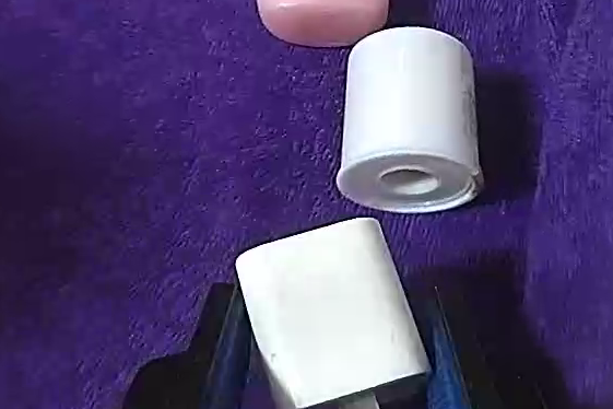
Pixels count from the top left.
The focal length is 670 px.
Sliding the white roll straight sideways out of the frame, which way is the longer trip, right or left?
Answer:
left
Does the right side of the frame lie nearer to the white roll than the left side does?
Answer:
yes
